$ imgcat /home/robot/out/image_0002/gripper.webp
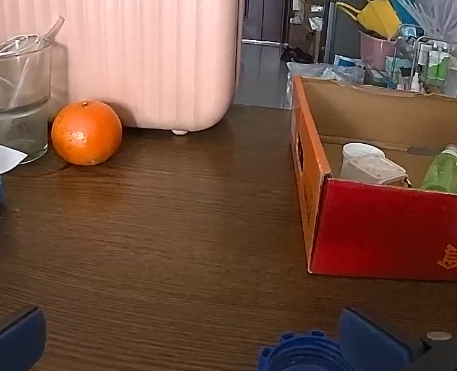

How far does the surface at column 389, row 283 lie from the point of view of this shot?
28.8 cm.
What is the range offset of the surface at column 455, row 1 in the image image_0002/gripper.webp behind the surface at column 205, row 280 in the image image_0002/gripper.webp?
166.3 cm.
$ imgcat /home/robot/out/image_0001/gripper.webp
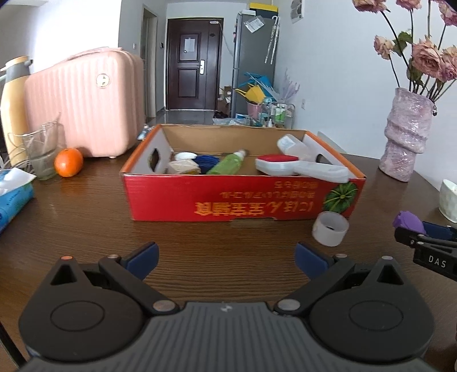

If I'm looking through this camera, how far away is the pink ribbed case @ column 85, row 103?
33.9 cm.
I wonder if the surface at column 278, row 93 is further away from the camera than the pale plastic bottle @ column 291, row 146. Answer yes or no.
Yes.
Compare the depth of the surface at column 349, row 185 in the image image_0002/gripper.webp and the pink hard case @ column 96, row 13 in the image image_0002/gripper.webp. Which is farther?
The pink hard case @ column 96, row 13 in the image image_0002/gripper.webp.
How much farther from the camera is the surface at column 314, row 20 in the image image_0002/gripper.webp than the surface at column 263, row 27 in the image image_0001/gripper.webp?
134.7 cm.
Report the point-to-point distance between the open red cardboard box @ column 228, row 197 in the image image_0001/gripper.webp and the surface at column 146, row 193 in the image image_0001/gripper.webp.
9.8 cm.
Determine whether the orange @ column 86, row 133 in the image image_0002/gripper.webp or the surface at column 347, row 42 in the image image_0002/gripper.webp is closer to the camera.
The orange @ column 86, row 133 in the image image_0002/gripper.webp.
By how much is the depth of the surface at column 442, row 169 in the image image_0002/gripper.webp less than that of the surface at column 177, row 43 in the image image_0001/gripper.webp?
326.2 cm.
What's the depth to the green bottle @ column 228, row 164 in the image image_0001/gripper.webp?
36.3 cm.
